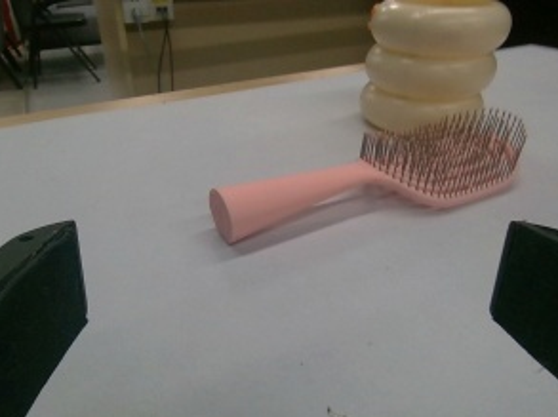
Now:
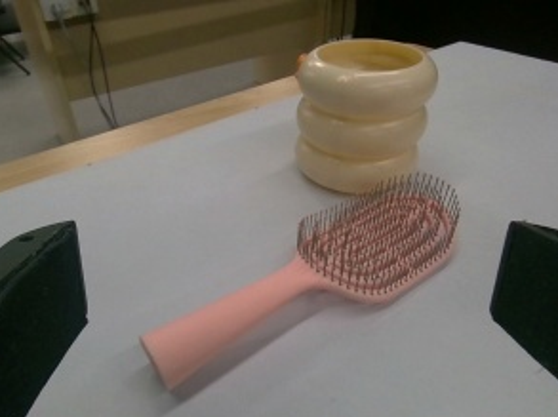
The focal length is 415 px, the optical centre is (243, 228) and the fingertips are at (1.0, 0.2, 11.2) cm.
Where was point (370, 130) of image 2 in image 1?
[439, 69]
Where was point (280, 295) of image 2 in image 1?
[343, 181]
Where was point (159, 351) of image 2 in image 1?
[230, 200]
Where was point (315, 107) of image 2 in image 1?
[386, 49]
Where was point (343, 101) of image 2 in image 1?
[416, 37]
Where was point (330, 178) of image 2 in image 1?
[394, 118]
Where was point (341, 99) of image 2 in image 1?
[414, 35]
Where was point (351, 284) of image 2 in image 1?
[411, 185]
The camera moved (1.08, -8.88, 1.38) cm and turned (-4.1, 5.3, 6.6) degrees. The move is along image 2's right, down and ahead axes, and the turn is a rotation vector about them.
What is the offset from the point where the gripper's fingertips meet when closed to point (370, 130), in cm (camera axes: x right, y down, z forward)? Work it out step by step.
Match in image 1: (439, 69)
Lens distortion: small
Corrected for the turn = (439, 69) rotated by (4.1, -5.3, -6.6) degrees = (379, 21)
Parallax in y = 21 - 130 = -109 px
Pixels from centre = 21 - 228 = -207 px
Depth = (focal length * move down - pixels from centre * move ahead) / parallax = (415 * (-8.88) - (-207) * 1.38) / (-109) = (-3685.2 - (-285.66)) / (-109) = -3399.54 / (-109) = 31.2 cm
Right of the camera = (x - centre x) * depth / focal length = (370 - 243) * 31.2 / 415 = 9.5 cm
Down from the camera = (y - centre y) * depth / focal length = (130 - 228) * 31.2 / 415 = -7.4 cm
From the fingertips = (right, down, depth) - fingertips = (9.5, -7.4, 31.2) - (1.0, 0.2, 11.2) = (8.5, -7.6, 20.0) cm
Is that point where the fingertips would close? no
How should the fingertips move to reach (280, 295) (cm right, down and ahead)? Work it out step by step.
Match in image 1: (343, 181)
Lens distortion: small
Corrected for the turn = (343, 181) rotated by (4.1, -5.3, -6.6) degrees = (296, 143)
Parallax in y = 143 - 295 = -152 px
Pixels from centre = 143 - 228 = -85 px
Depth = (focal length * move down - pixels from centre * move ahead) / parallax = (415 * (-8.88) - (-85) * 1.38) / (-152) = (-3685.2 - (-117.3)) / (-152) = -3567.9 / (-152) = 23.5 cm
Right of the camera = (x - centre x) * depth / focal length = (280 - 243) * 23.5 / 415 = 2.1 cm
Down from the camera = (y - centre y) * depth / focal length = (295 - 228) * 23.5 / 415 = 3.8 cm
From the fingertips = (right, down, depth) - fingertips = (2.1, 3.8, 23.5) - (1.0, 0.2, 11.2) = (1.1, 3.6, 12.3) cm
Is that point where the fingertips would close? no
